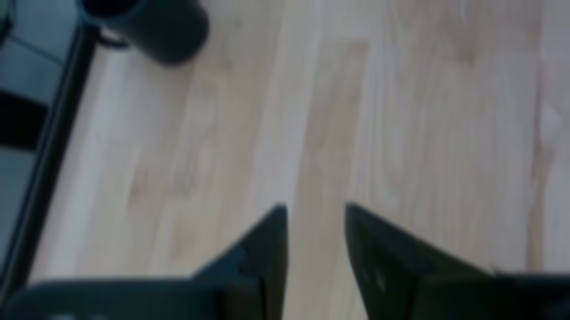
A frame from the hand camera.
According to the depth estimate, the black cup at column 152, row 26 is 10.7 inches from the camera.
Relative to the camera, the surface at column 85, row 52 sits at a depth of 14.5 inches.
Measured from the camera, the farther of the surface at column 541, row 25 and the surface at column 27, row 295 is the surface at column 541, row 25.
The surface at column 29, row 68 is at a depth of 70.0 inches.
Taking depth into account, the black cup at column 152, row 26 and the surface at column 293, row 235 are 9.4 inches apart.
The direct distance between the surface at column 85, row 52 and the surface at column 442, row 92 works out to 16.6 inches.
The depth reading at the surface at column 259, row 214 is 10.8 inches.
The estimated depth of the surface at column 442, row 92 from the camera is 9.9 inches.
